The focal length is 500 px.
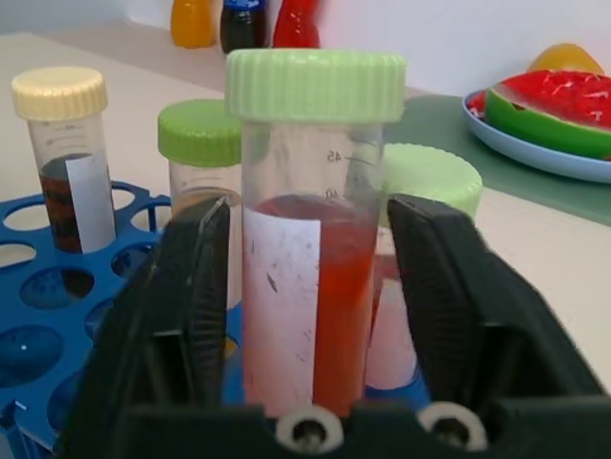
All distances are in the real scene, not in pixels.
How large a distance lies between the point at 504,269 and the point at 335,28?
687 millimetres

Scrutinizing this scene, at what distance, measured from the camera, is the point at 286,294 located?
0.106 meters

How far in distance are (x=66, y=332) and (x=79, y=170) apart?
67 mm

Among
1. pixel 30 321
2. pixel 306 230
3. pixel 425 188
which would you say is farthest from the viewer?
pixel 30 321

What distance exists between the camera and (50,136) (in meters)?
0.186

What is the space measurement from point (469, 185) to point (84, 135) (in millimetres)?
148

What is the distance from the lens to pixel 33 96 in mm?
174

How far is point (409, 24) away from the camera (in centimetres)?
64.5

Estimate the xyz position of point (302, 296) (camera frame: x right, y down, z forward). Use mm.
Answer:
(-1, 14, 106)

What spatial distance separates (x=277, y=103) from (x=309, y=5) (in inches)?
25.62

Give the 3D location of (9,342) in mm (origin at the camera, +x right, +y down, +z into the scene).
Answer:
(-106, 41, 173)

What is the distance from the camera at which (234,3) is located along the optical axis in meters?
0.699

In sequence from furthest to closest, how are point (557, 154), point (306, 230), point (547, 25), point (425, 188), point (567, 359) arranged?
point (547, 25)
point (557, 154)
point (425, 188)
point (306, 230)
point (567, 359)

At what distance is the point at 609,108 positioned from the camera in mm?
465

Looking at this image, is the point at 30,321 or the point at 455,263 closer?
the point at 455,263

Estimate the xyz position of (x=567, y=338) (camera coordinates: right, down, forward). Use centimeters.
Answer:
(3.5, 1.5, 7.0)

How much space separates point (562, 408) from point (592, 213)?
0.381m

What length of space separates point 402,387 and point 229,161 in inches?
3.62

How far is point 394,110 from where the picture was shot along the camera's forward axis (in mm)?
91

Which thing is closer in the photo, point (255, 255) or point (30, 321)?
point (255, 255)

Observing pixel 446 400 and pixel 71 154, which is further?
pixel 71 154

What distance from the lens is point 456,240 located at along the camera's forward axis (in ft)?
0.272

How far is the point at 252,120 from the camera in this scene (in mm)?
90
